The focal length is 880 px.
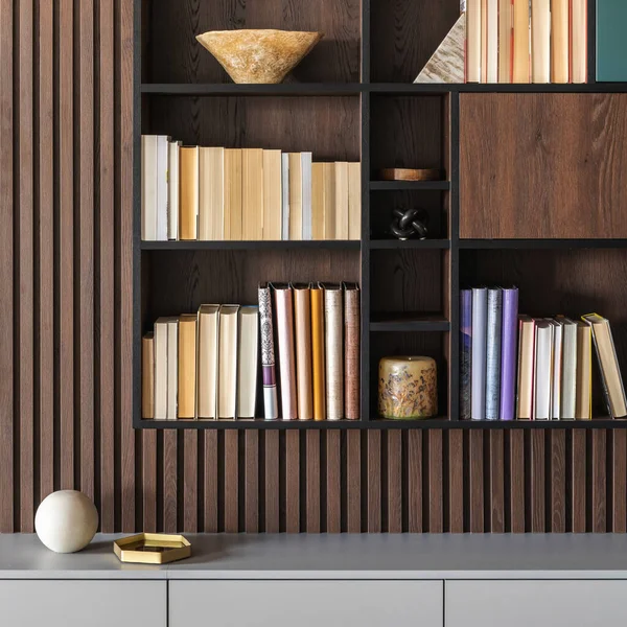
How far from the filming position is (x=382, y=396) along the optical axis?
7.41 feet

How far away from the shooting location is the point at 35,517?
2.33m

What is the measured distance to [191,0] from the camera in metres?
2.35

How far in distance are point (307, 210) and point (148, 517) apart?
36.1 inches

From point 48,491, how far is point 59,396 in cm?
25

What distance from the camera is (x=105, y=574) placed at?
204cm

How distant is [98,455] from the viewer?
2344 millimetres

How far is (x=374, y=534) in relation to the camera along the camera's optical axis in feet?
7.68

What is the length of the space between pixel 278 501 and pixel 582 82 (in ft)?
4.33

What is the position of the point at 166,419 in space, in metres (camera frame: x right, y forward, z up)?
(-0.37, 2.22, -0.27)

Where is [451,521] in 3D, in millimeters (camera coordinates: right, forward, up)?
(370, 2355, -557)

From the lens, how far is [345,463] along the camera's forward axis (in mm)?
2365

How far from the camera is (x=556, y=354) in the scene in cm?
220

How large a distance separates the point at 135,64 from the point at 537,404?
1.31 metres

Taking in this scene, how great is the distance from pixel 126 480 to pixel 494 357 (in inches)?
39.9

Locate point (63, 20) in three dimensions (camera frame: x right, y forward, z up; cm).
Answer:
(-65, 228, 76)

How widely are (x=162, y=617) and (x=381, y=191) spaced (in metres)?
1.21

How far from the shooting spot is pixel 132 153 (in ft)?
7.50
